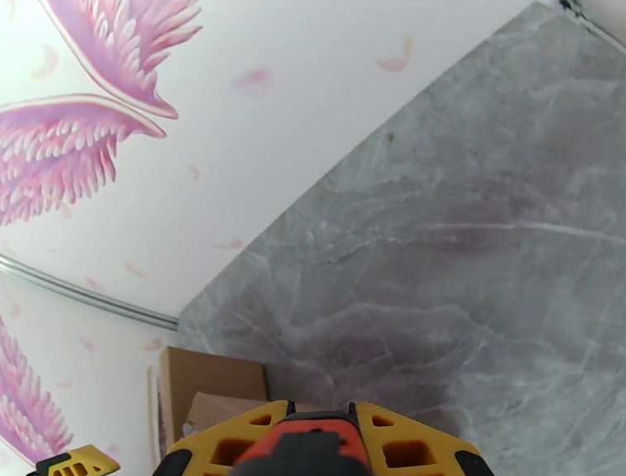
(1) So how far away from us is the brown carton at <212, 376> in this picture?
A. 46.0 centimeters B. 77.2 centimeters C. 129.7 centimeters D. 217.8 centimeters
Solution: A.
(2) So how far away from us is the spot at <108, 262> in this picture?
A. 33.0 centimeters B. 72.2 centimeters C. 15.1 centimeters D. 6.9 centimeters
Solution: B.
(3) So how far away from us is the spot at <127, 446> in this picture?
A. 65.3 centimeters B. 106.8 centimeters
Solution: A.
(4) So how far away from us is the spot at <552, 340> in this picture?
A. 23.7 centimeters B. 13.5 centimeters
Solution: A.
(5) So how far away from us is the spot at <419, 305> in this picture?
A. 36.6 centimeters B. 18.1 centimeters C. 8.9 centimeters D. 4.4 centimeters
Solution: A.
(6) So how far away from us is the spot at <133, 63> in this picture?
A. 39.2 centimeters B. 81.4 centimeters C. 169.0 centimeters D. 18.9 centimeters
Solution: A.
